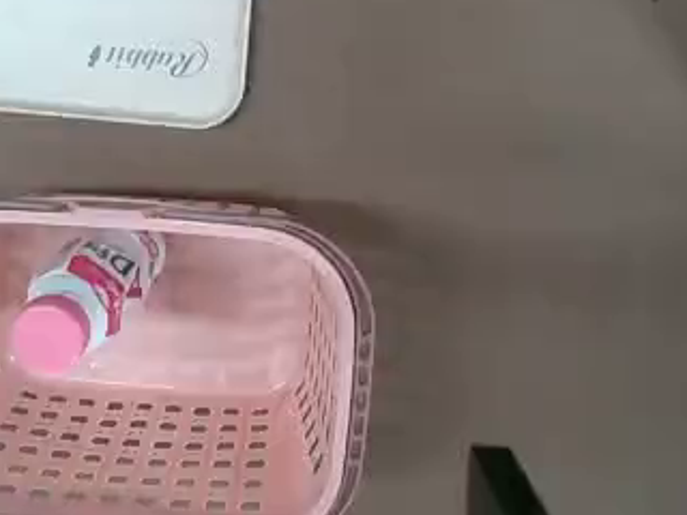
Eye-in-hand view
For alignment with the bottle located at 104,273, what lateral step should the arm take?
left: 9.6 cm

Please estimate how far the bottle located at 104,273 lies ahead of the gripper tips along its pointing axis.
32.9 cm

